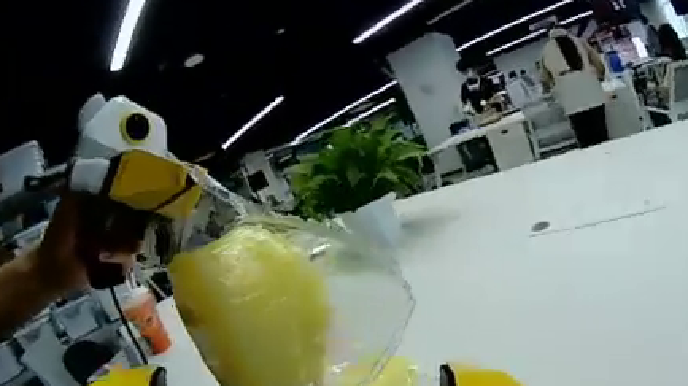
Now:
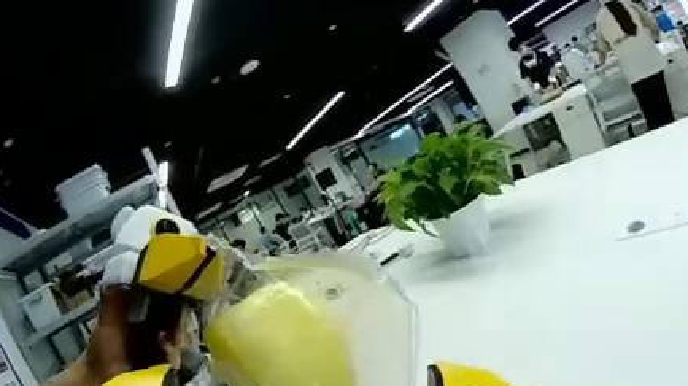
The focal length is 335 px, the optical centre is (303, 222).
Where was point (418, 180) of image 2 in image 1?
[328, 173]
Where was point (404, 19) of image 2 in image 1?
[354, 32]
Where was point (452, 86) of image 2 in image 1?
[393, 104]
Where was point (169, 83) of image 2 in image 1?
[115, 65]
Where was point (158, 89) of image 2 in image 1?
[103, 70]
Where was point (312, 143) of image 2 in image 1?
[247, 145]
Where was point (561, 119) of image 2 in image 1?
[495, 142]
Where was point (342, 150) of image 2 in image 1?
[277, 155]
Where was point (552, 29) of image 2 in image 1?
[503, 60]
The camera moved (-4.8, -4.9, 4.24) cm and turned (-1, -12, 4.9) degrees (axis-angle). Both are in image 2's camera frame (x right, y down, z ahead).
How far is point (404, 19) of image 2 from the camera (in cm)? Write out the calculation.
Match in image 1: (354, 32)
Lens distortion: too large to triangulate
Depth by eye ≈ 379.6 cm
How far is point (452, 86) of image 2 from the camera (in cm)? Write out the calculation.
Match in image 1: (393, 104)
Lens distortion: too large to triangulate
Depth by eye ≈ 514.7 cm
